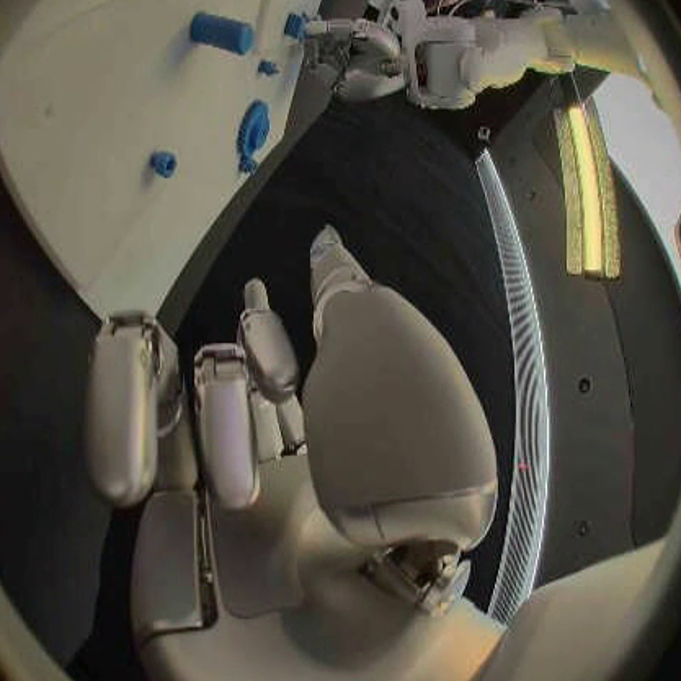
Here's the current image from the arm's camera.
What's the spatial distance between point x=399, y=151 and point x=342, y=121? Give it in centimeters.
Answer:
approx. 39.8 centimeters
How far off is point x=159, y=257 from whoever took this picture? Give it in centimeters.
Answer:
approx. 16.2 centimeters
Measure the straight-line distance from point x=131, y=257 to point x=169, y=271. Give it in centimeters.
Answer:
approx. 8.1 centimeters
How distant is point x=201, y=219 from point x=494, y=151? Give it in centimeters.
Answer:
approx. 287.2 centimeters
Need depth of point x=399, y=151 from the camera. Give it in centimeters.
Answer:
approx. 118.0 centimeters
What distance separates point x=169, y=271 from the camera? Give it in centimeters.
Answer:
approx. 19.5 centimeters
